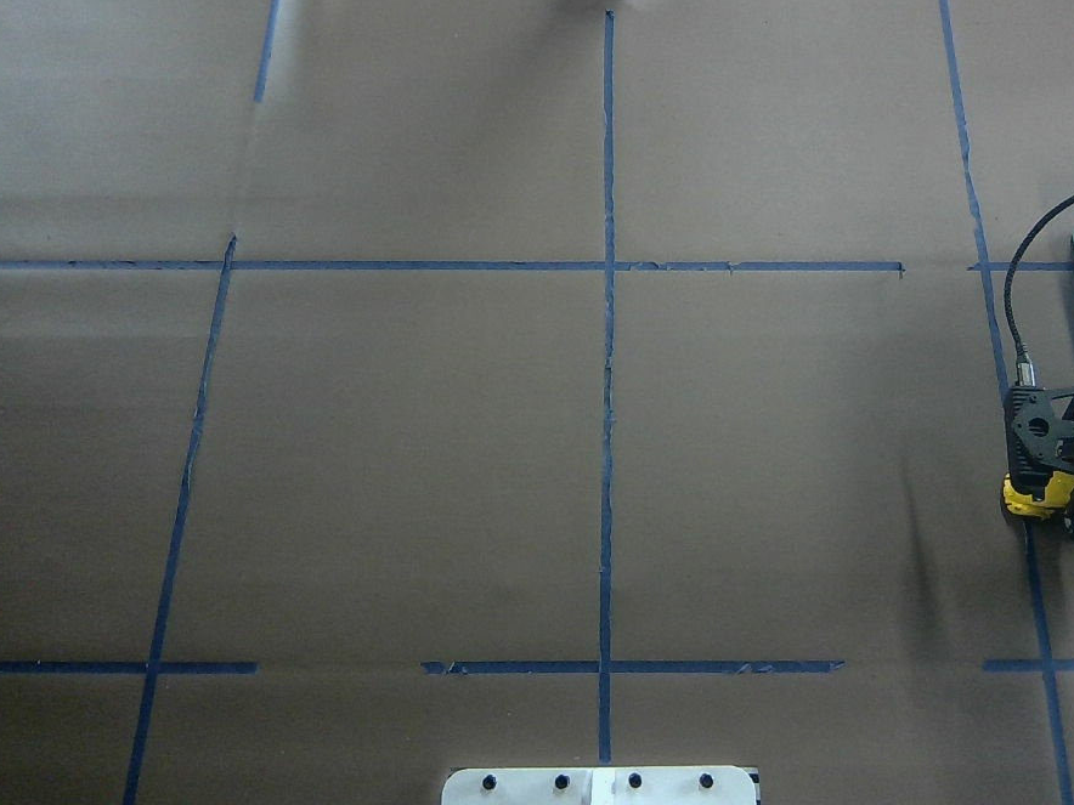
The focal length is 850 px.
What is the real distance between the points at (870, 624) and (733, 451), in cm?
20.0
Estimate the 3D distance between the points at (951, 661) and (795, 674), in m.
0.142
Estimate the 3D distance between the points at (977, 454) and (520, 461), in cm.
44.4
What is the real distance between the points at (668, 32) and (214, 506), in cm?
72.1
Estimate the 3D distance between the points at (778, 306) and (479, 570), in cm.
40.0
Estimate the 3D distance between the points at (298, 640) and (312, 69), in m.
0.627
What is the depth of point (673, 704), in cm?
74.5
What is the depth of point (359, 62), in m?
0.986
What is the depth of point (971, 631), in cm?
77.0
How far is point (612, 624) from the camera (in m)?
0.770
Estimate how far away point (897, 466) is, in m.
0.825
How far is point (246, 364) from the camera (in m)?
0.855
